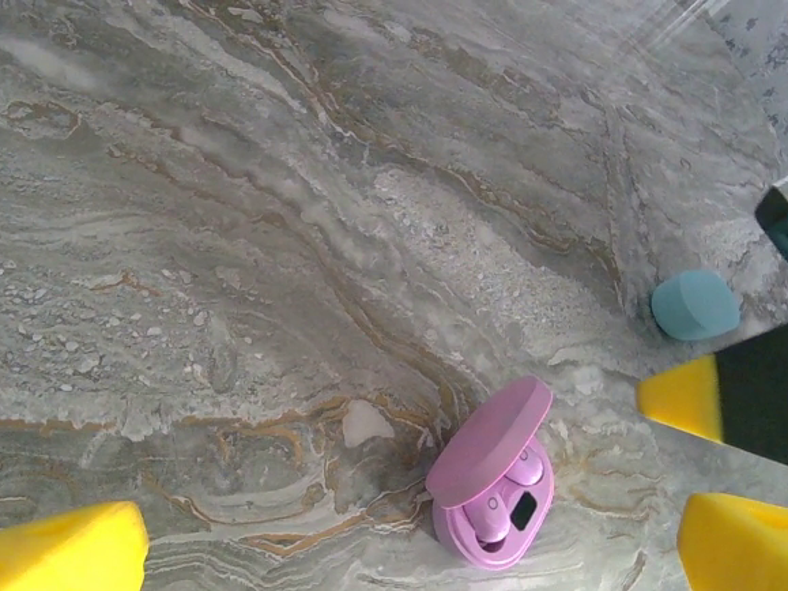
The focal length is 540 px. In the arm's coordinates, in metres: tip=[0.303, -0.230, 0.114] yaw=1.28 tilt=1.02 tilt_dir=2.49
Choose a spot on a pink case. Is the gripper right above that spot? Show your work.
Pink case: at (471, 545)
Spot straight below the gripper: (254, 561)
Offset right in the picture ~ 0.072 m
Offset up in the picture ~ 0.007 m
Picture right, in the arm's axes = (cos(yaw), sin(yaw)) = (cos(1.28), sin(1.28)) = (0.287, 0.958)
Picture up, in the arm's axes = (-sin(yaw), cos(yaw)) = (-0.958, 0.287)
Move = offset right * picture right + offset up * picture up = 0.072 * (0.287, 0.958) + 0.007 * (-0.958, 0.287) = (0.014, 0.071) m
Goal = tip + move = (0.303, -0.230) + (0.014, 0.071) = (0.317, -0.159) m
Distance to move = sqrt(0.014**2 + 0.071**2) = 0.072 m
Lined up (within 0.02 m)? 0.072 >= 0.02, so no
